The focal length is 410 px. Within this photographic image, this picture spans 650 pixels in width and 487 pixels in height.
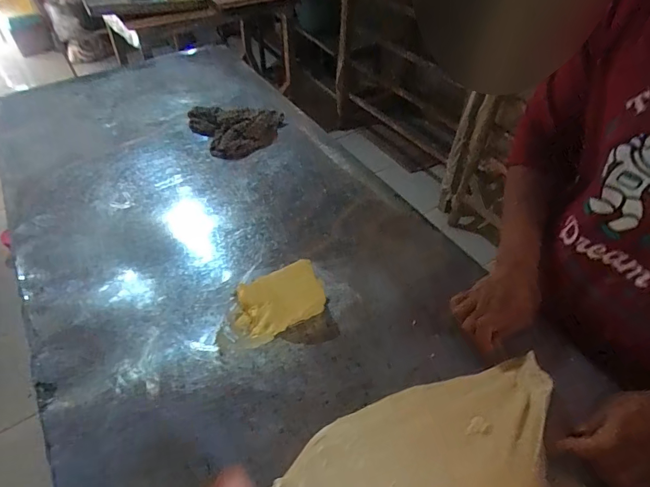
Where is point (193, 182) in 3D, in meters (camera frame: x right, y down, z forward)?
(-0.263, -0.122, 0.817)

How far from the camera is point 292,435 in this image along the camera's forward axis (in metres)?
0.483

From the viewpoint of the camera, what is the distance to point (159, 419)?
1.591 ft

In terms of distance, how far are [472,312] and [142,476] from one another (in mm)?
452

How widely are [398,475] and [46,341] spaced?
497mm

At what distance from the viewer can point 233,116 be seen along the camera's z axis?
36.58 inches

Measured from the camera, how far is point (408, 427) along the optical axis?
0.440 metres

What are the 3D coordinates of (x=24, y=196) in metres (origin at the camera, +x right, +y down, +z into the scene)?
(-0.589, -0.092, 0.799)

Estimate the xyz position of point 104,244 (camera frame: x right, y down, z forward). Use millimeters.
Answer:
(-381, 2, 705)

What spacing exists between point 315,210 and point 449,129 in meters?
1.943

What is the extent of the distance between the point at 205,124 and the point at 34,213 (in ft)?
1.305

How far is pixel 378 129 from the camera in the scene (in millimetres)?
2689

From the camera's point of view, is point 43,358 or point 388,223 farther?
point 388,223

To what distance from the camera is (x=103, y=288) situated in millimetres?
638

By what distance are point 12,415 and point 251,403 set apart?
1577 mm

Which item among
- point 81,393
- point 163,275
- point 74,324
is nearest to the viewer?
point 81,393

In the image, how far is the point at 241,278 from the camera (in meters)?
0.643

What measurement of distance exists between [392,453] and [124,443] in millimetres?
302

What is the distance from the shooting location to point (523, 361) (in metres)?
0.530

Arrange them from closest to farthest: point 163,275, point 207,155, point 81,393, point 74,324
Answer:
point 81,393
point 74,324
point 163,275
point 207,155

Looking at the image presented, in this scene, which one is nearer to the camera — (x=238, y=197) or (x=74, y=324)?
(x=74, y=324)

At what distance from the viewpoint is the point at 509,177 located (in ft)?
2.239

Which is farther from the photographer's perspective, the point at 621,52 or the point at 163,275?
the point at 163,275
